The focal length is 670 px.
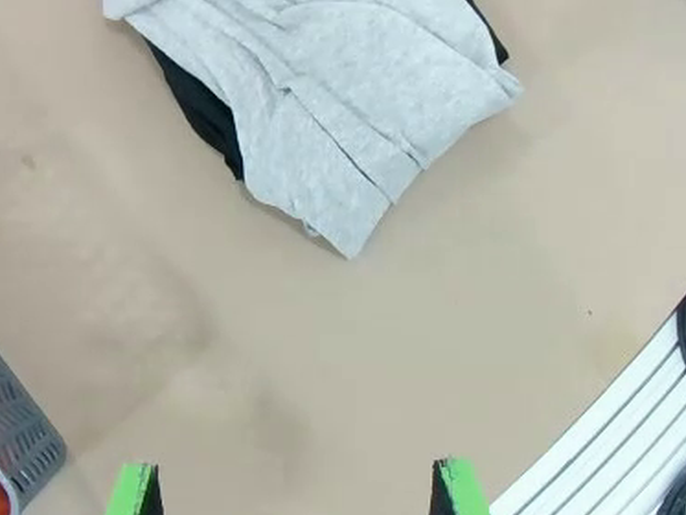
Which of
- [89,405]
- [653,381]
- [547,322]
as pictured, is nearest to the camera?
[89,405]

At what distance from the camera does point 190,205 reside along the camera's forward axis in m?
0.444

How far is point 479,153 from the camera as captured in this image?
46.8cm

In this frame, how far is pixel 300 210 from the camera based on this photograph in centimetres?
41.0

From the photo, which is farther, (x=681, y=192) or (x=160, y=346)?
(x=681, y=192)

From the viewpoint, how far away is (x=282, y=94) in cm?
40.2

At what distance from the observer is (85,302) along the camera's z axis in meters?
0.432

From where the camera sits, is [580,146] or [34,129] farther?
[580,146]

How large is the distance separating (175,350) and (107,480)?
0.107 meters

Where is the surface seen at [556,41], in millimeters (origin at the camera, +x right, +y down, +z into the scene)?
(167, -167, 481)

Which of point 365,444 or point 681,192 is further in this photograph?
point 681,192

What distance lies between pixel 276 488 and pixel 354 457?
5.8cm

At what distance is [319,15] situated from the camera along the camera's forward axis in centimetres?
40.9

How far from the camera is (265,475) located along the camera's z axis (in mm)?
440

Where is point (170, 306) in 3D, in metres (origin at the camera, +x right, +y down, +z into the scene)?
(-0.117, 0.033, 0.439)

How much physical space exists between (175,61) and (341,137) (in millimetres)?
120

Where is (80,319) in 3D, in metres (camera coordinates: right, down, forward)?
(-0.180, 0.042, 0.431)

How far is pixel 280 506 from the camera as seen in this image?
1.445ft

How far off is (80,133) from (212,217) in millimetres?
114

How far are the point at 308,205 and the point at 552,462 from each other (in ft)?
1.258

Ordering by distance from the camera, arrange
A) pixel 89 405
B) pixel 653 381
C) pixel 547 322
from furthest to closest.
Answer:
pixel 653 381, pixel 547 322, pixel 89 405

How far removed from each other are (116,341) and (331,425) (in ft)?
0.522

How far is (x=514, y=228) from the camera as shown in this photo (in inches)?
18.44
